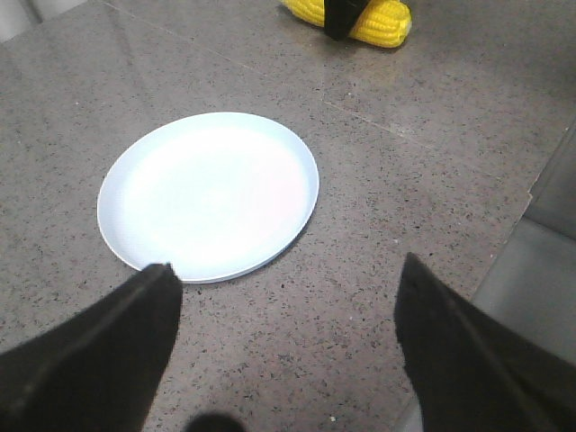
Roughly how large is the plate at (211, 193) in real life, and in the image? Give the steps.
True size ≈ 18.2 cm
Edge pixels: (98, 197), (316, 197)
Size in the image = 316 - 98 = 218 px
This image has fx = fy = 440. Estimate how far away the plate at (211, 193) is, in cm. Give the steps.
Depth = focal length · true size / size in the image = 440 · 18.2 / 218 = 36.7 cm
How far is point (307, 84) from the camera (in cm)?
48.5
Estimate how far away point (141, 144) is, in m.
0.410
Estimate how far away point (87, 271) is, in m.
0.347
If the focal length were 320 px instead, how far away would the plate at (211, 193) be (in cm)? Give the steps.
Depth = focal length · true size / size in the image = 320 · 18.2 / 218 = 26.7 cm
